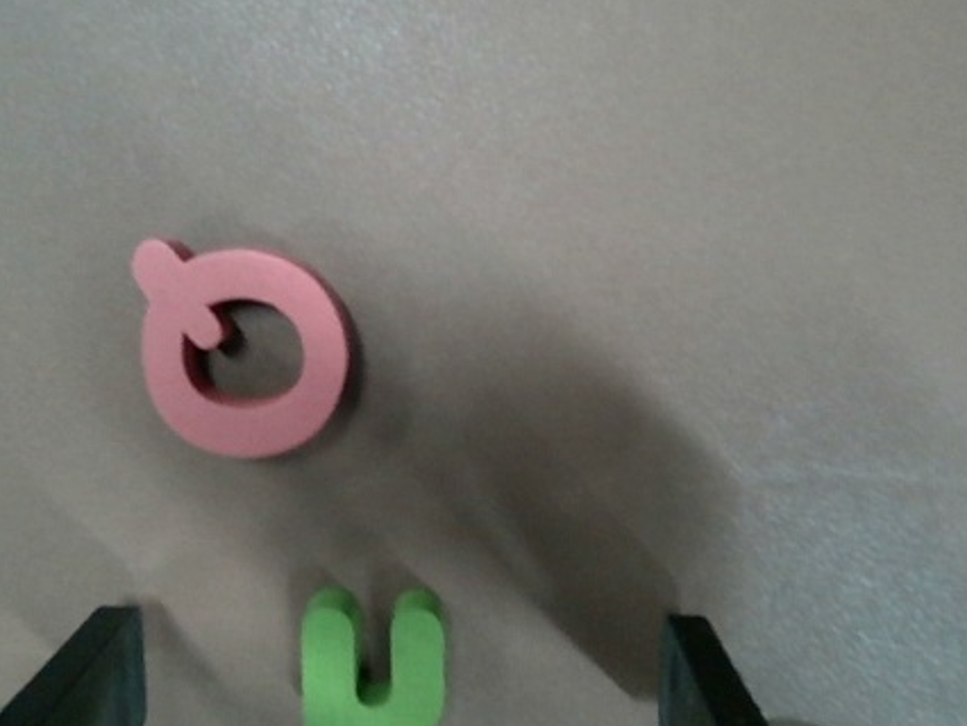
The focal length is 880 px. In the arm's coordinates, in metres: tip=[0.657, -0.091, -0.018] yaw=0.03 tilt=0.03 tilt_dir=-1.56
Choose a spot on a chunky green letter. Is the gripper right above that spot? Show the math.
Chunky green letter: pixel (377, 715)
Where the gripper would land: (403, 655)
Offset right in the image ≈ -0.003 m
Offset up in the image ≈ 0.000 m
Image right, in the arm's axes = (cos(yaw), sin(yaw)) = (cos(0.03), sin(0.03)) = (1.000, 0.030)
Image up, in the arm's axes = (-sin(yaw), cos(yaw)) = (-0.030, 1.000)
Move = offset right × image right + offset up × image up = -0.003 × (1.000, 0.030) + 0.000 × (-0.030, 1.000) = (-0.003, 0.000) m
Goal = tip + move = (0.657, -0.091) + (-0.003, 0.000) = (0.654, -0.091) m
Distance to move = √((-0.003)² + 0.000²) = 0.003 m
Lined up (within 0.02 m)? 0.003 < 0.02, so yes
